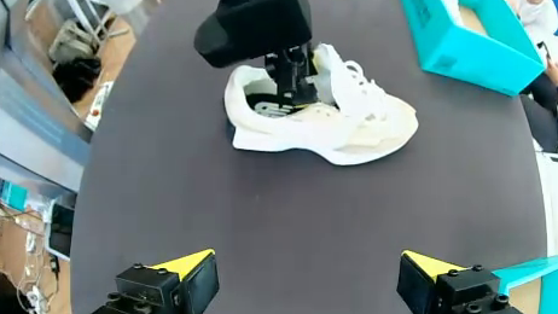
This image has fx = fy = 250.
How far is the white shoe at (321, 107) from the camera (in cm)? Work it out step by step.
Actual span ≈ 14.1 cm
Edge pixels: (314, 151), (331, 47)
Span in pixels = sqrt((331 - 314)^2 + (151 - 47)^2) = 105 px
Depth = focal length * actual span / span in pixels = 250 * 14.1 / 105 = 33.6 cm
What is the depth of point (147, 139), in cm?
36.8
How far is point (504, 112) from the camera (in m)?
0.469
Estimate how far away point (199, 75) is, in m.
0.418
